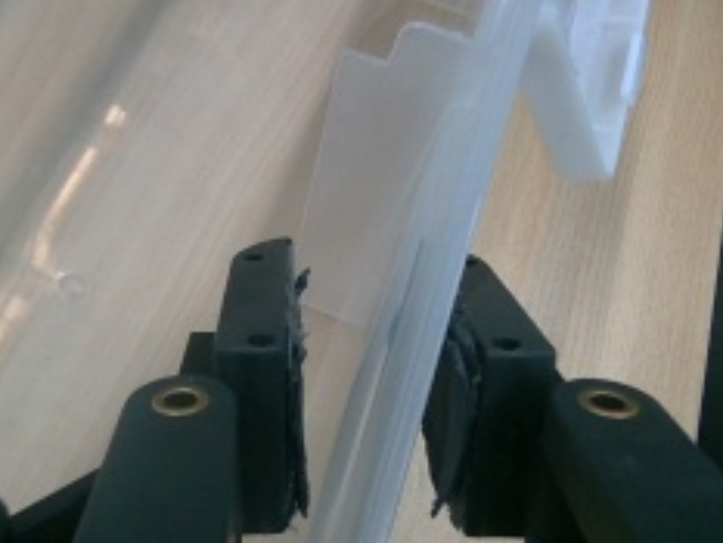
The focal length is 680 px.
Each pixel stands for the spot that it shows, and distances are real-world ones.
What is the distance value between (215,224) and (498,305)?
11.0 cm

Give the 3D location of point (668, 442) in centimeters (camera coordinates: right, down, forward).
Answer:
(3.2, 1.8, 7.1)

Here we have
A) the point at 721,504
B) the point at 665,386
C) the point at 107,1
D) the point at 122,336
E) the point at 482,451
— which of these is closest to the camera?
the point at 721,504

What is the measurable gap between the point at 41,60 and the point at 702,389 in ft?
0.696

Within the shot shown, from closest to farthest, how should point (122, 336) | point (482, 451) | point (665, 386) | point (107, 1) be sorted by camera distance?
point (482, 451)
point (122, 336)
point (665, 386)
point (107, 1)

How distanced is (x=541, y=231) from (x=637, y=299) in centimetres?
3.3

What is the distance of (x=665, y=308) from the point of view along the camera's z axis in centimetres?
20.2

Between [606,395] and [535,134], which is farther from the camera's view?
[535,134]

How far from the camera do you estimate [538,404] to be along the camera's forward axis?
8.3 centimetres

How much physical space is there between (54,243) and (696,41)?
0.228m

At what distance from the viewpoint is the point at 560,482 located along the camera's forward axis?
74mm

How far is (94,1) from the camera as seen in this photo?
212mm

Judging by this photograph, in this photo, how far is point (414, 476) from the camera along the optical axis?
0.166 metres

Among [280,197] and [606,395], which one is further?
[280,197]

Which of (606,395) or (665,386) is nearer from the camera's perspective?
(606,395)

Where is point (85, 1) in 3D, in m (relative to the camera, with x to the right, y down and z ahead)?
(-0.088, -0.086, 0.211)

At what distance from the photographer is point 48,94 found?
7.63 inches

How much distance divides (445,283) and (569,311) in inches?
4.61

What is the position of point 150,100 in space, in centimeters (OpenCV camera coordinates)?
(-6.3, -5.1, 19.9)

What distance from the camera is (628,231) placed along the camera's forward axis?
0.211 m

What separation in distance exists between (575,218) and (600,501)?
0.511ft

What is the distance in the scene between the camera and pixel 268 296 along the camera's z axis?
94mm

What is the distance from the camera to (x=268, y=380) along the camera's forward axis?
3.19 inches
